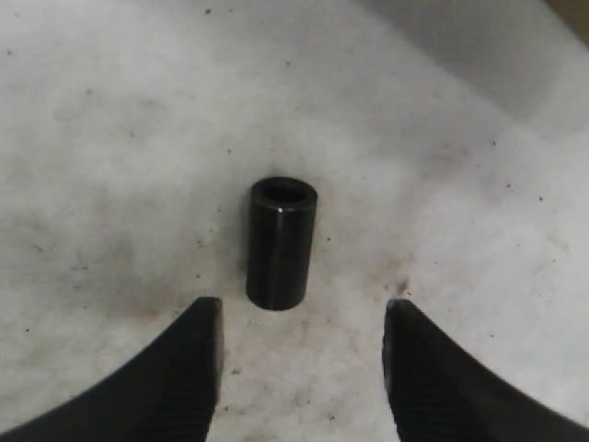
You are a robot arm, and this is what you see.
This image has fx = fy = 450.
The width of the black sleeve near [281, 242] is 0.7 inches.
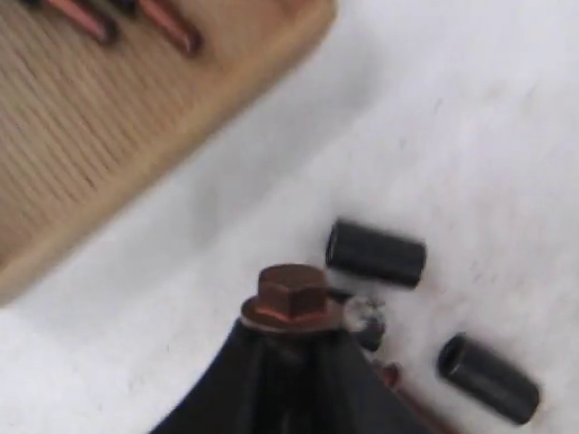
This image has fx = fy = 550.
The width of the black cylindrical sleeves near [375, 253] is 0.8 inches.
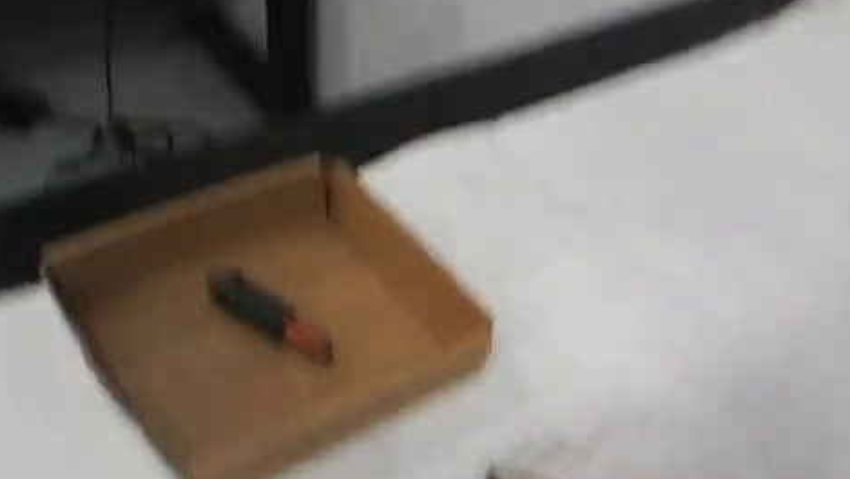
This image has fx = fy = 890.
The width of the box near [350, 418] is 6.4 inches.
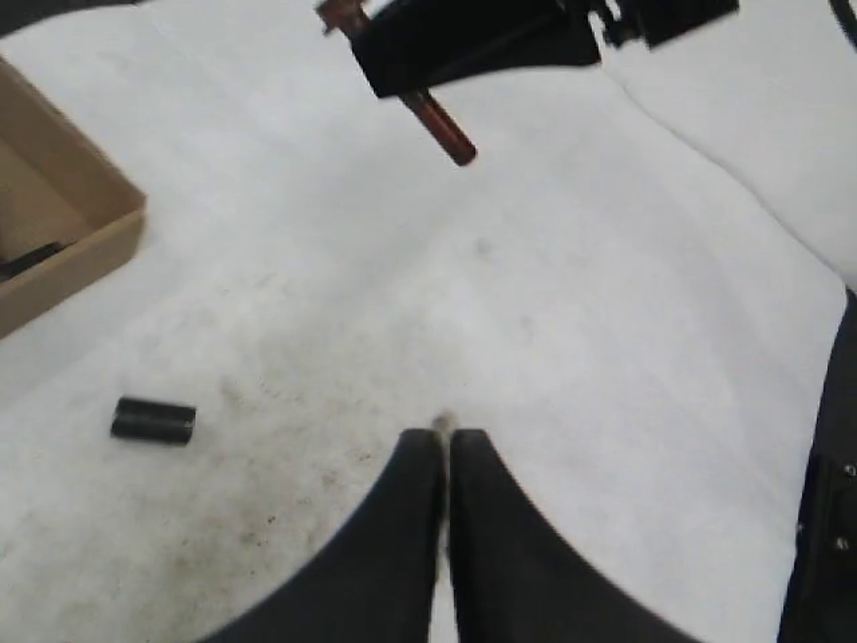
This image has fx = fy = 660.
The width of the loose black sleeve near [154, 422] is 0.7 inches.
